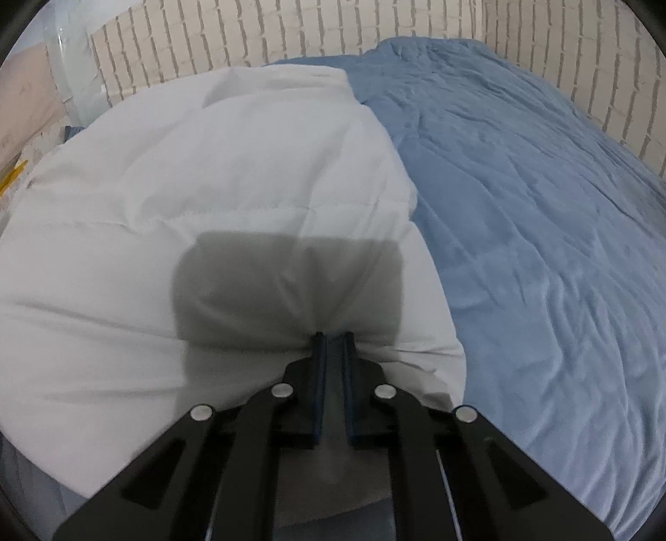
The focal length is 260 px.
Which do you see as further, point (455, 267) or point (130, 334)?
point (455, 267)

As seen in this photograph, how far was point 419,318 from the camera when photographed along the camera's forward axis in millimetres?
116

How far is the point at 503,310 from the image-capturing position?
138 millimetres

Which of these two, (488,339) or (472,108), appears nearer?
(488,339)

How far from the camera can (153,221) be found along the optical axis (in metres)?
0.119

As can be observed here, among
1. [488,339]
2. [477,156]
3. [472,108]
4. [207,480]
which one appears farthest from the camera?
[472,108]

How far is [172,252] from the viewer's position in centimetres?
11.6

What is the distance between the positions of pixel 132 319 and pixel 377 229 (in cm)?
13.1

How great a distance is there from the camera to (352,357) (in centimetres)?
9.8

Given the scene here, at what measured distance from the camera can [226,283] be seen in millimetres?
117

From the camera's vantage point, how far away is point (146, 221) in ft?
0.388

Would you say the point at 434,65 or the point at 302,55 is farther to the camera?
the point at 302,55

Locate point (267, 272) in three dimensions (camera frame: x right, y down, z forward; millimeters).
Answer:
(-30, 1, 118)

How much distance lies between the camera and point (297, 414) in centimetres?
6.8

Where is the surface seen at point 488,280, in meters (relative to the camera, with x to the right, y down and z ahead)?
(0.103, 0.007, 0.153)

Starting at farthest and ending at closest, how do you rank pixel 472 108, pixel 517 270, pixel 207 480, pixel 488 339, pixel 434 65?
pixel 434 65, pixel 472 108, pixel 517 270, pixel 488 339, pixel 207 480

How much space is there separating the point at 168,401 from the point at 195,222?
88 mm

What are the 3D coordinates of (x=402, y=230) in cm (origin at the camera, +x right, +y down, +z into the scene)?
(3.4, -2.0, 12.3)

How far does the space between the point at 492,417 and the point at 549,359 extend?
2.19 inches

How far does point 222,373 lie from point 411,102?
0.468m

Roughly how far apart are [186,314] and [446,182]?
23.2 cm

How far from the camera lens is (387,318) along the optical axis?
0.383 ft

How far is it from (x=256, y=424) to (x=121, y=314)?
0.099m
